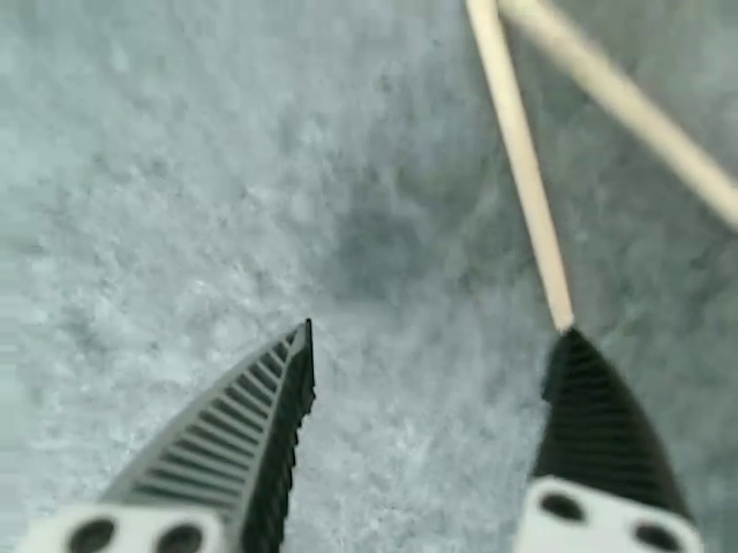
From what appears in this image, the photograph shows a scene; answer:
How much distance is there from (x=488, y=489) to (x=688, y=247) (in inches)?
3.55

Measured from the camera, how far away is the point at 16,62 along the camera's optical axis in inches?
4.93

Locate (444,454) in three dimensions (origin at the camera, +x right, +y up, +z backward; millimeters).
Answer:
(23, -53, -158)

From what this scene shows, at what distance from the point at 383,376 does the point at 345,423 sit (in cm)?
1.9

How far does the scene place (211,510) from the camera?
0.074 metres

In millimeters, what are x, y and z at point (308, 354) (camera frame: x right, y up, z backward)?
(-14, -18, -122)

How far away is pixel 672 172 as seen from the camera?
0.132m

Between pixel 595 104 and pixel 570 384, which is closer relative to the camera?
pixel 570 384

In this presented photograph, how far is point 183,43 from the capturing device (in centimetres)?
12.4

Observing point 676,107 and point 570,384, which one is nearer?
point 570,384

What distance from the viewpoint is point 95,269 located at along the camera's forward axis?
14.2 centimetres

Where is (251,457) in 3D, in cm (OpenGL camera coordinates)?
(-1.9, -3.0, -8.6)

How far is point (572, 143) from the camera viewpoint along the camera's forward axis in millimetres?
130

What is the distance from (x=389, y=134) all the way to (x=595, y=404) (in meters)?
0.077

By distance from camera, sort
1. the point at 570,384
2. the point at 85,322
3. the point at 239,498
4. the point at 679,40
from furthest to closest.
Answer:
the point at 85,322 > the point at 679,40 > the point at 570,384 > the point at 239,498

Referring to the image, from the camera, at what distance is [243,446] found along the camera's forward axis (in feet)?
0.291

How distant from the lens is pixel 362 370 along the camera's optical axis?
0.150 meters

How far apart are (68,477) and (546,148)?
0.560 ft

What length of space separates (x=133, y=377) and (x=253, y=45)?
0.097 m

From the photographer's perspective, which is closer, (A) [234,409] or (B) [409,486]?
(A) [234,409]

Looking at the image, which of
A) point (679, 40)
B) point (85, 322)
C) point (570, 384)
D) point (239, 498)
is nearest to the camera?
point (239, 498)

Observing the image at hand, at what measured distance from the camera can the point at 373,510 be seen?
0.538ft
